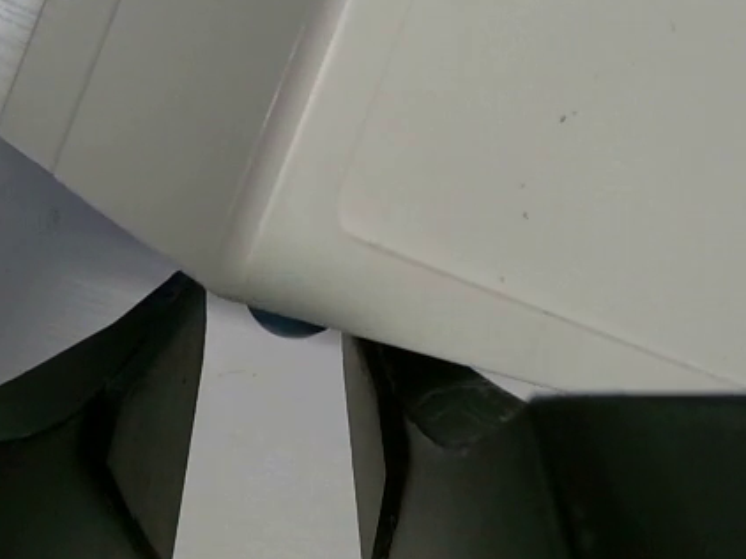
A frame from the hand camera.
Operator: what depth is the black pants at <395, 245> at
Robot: I can't see the black pants here.
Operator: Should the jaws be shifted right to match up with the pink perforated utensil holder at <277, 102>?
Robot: This photo doesn't show any pink perforated utensil holder.
Operator: how far left-right is the white box at <540, 45> relative to the hand
Robot: right: 3.7 cm
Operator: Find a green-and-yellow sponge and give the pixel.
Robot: I'd need a view that shows the green-and-yellow sponge, and this one doesn't.
